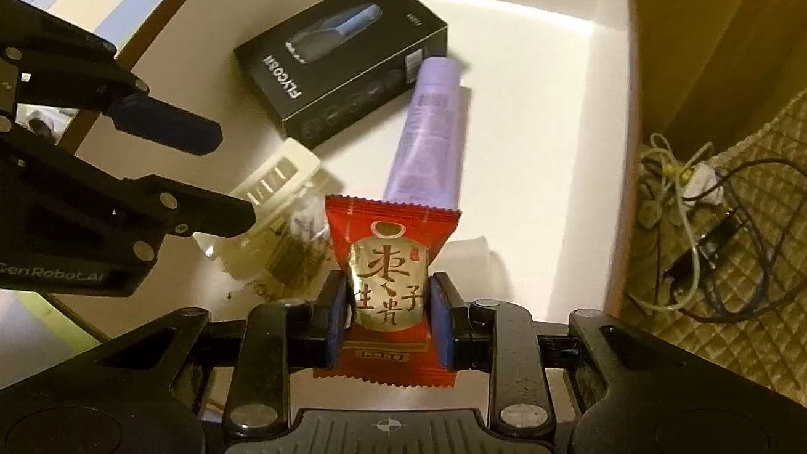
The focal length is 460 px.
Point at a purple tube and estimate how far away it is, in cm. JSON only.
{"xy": [428, 153], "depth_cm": 27.9}
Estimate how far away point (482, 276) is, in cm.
23.9
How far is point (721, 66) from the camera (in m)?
0.57
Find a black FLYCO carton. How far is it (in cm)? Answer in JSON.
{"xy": [350, 53], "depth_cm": 28.9}
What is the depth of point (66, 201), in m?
0.11
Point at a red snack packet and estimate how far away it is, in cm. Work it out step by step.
Pixel: (387, 245)
Edges: (384, 382), (395, 203)
Span in pixels = sqrt((395 - 384)^2 + (382 - 203)^2) = 179 px
Real span ≈ 5.7 cm
Distance from the camera = focal length * real span / span in pixels = 460 * 5.7 / 179 = 14.6 cm
